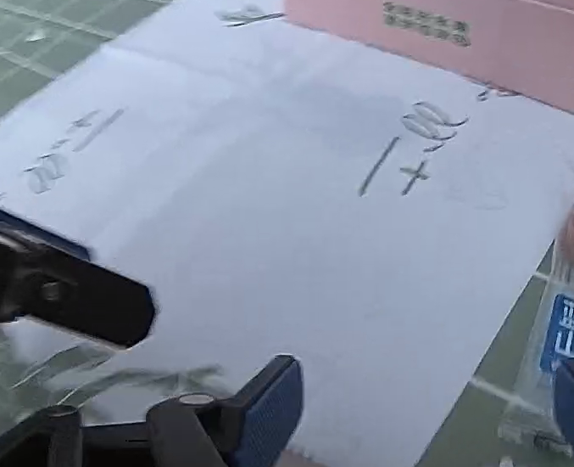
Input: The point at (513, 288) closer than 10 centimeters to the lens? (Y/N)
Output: N
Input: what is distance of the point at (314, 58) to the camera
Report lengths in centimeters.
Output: About 32.7 centimeters from the camera.
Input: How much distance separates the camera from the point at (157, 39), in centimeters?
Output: That's 37.6 centimeters.
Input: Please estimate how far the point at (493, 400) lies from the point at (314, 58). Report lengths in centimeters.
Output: Estimated: 21.3 centimeters.
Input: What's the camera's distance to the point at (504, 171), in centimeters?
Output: I'd say 24.4 centimeters.
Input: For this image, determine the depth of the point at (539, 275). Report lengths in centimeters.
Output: 20.6 centimeters from the camera.
